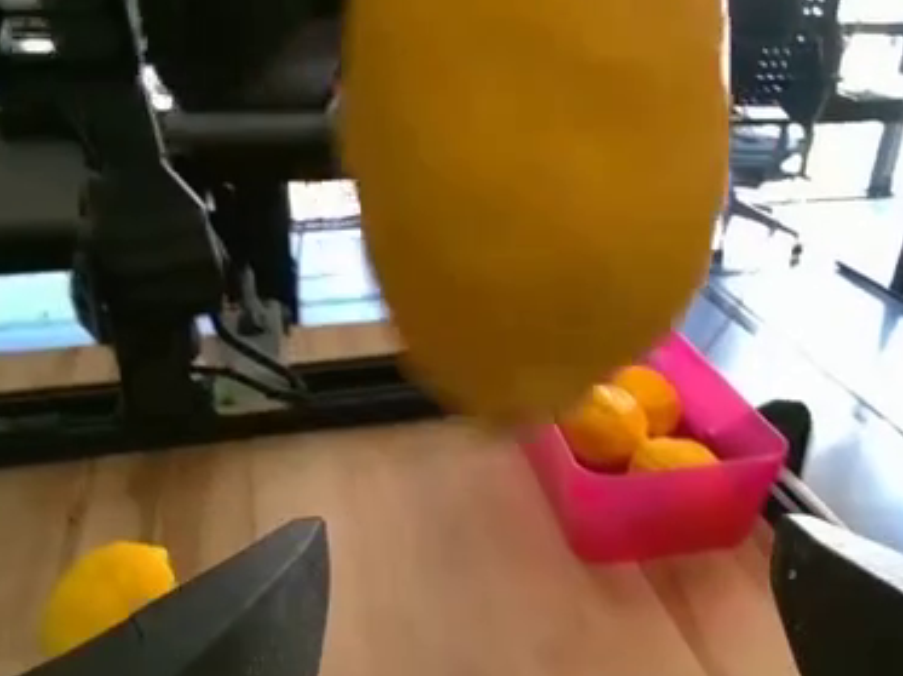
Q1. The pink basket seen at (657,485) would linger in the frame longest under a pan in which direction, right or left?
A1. right

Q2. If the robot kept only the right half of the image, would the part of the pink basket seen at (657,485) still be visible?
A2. yes

